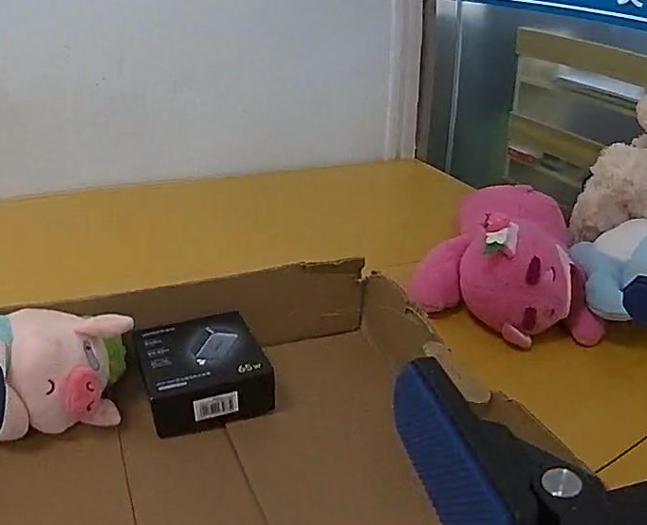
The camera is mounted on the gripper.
How far away from the viewer does point (545, 229) sit? Measure in millimetres. No need to be exact. Format: JSON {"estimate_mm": 597}
depth of point (137, 245)
Measure in millimetres. No need to be exact. Format: JSON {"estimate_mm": 712}
Which object has the greater depth, point (616, 194) or point (580, 49)? Format: JSON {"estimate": "point (580, 49)"}
What's the camera depth reading for point (489, 174)? Measure in millimetres. No need to be exact. Format: JSON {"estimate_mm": 1042}
Tell which is farther away: point (446, 271) or point (530, 19). Format: JSON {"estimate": "point (530, 19)"}
Distance, point (530, 19) to point (580, 49)? Measure in millimetres. No need to be exact. Format: JSON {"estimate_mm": 113}
